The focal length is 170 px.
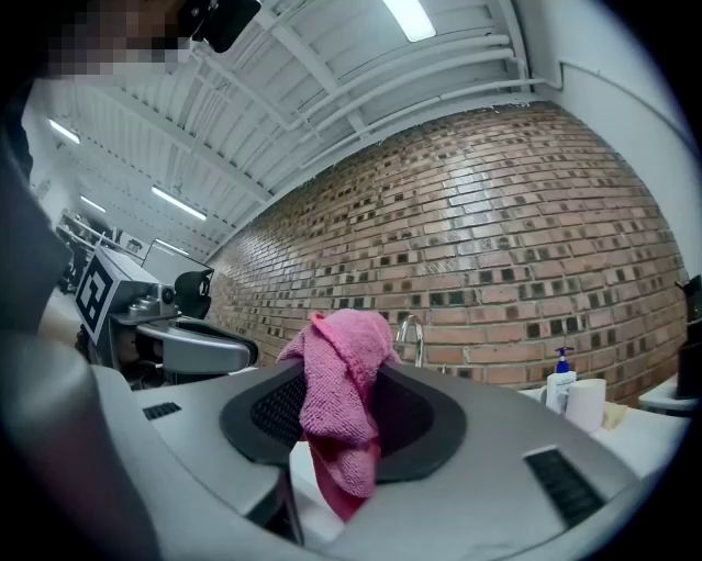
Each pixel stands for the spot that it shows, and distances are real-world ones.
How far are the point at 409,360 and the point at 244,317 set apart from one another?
1.343 m

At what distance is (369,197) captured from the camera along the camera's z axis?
93.6 cm

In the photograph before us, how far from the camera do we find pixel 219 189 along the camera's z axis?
2.208 m

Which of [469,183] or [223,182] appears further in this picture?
[223,182]

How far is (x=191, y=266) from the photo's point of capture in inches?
86.03

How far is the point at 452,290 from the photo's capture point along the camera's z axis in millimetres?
526

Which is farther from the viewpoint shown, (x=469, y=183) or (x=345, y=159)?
(x=345, y=159)

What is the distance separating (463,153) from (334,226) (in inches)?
34.19

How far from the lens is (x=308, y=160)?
1.810m

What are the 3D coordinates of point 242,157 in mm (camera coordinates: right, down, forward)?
(-1484, -1698, 1702)

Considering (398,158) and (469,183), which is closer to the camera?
(469,183)

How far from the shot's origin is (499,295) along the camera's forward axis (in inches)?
17.03

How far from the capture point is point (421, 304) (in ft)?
1.867

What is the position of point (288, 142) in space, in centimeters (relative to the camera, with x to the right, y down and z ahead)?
(-73.6, -165.9, 155.9)

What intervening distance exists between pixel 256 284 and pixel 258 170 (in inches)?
71.27

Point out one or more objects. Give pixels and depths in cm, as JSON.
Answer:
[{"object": "faucet", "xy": [420, 344], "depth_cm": 45.4}, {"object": "cloth", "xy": [341, 404], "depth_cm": 7.8}]

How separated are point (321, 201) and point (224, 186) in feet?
7.652

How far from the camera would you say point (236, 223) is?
310.1 cm
